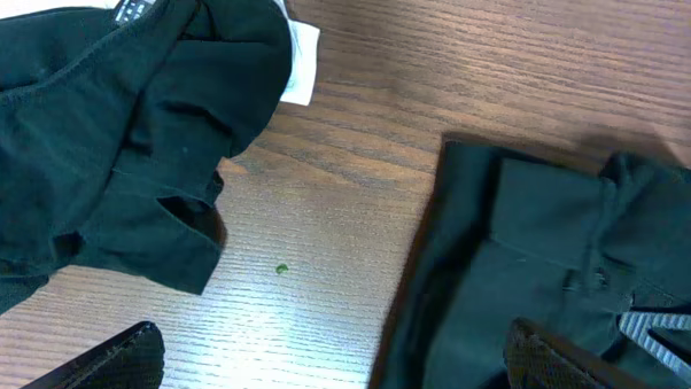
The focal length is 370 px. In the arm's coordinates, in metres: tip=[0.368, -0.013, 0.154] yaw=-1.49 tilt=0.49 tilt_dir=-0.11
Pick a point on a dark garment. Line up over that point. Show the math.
Dark garment: at (108, 108)
Going straight down, the gripper lands at: (300, 261)
Offset right in the picture ≈ -0.108 m
Offset up in the picture ≈ 0.089 m
Picture right, in the arm's axes = (cos(yaw), sin(yaw)) = (cos(-1.49), sin(-1.49)) = (0.081, -0.997)
Picture up, in the arm's axes = (-sin(yaw), cos(yaw)) = (0.997, 0.081)
Move = offset right × picture right + offset up × picture up = -0.108 × (0.081, -0.997) + 0.089 × (0.997, 0.081) = (0.080, 0.115) m
Goal = tip + move = (0.368, -0.013) + (0.080, 0.115) = (0.448, 0.102) m
Distance to move = √(0.080² + 0.115²) = 0.140 m
Already lined up (within 0.02 m)? 0.140 ≥ 0.02, so no
